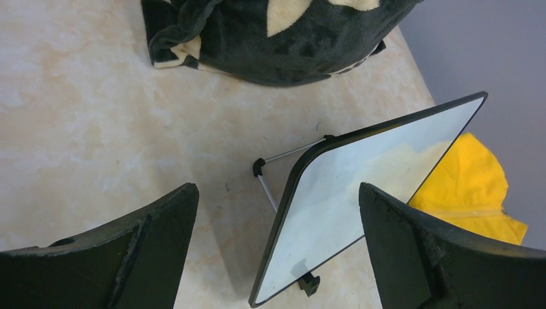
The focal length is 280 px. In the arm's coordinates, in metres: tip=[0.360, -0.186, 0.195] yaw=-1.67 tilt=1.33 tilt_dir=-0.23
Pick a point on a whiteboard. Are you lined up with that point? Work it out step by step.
Whiteboard: pixel (387, 154)
Spot straight below the gripper: (194, 235)
Gap right in the image ≈ 0.115 m
Gap up in the image ≈ 0.054 m
Image right, in the arm's axes = (cos(yaw), sin(yaw)) = (cos(-1.67), sin(-1.67)) = (-0.099, -0.995)
Image up, in the arm's axes = (-sin(yaw), cos(yaw)) = (0.995, -0.099)
Move = gap right × image right + gap up × image up = 0.115 × (-0.099, -0.995) + 0.054 × (0.995, -0.099) = (0.042, -0.120) m
Target = tip + move = (0.360, -0.186) + (0.042, -0.120) = (0.402, -0.306) m
Length of the move = √(0.042² + (-0.120)²) = 0.127 m
Lined up (within 0.02 m)? 0.127 ≥ 0.02, so no
